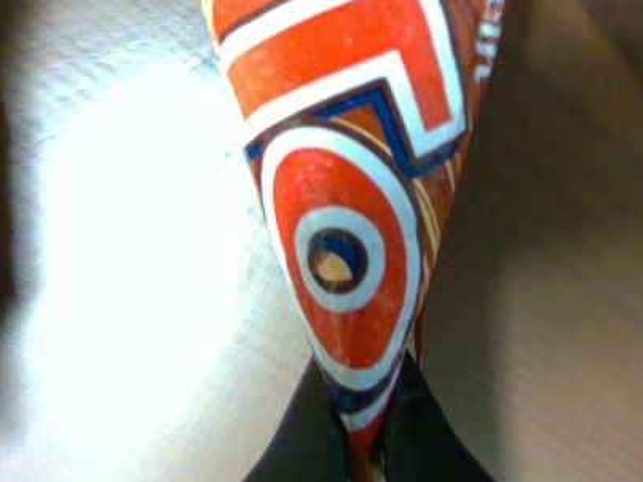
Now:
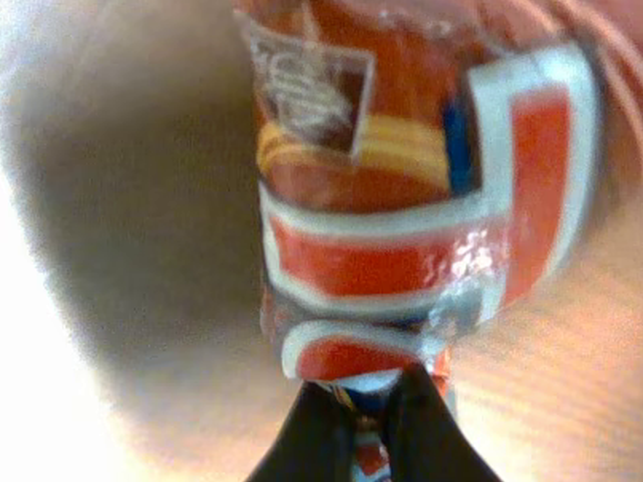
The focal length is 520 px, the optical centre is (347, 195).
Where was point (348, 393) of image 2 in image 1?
on the gripper
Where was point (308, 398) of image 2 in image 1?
on the gripper
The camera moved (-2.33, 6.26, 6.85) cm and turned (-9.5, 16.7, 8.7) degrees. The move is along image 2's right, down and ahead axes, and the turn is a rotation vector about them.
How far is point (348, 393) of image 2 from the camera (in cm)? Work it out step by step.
In image 1: it moves with the camera, so can't triangulate
Depth by eye ~ 7.3 cm
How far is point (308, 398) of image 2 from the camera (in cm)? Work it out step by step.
In image 1: it moves with the camera, so can't triangulate
Depth by eye ~ 7.3 cm
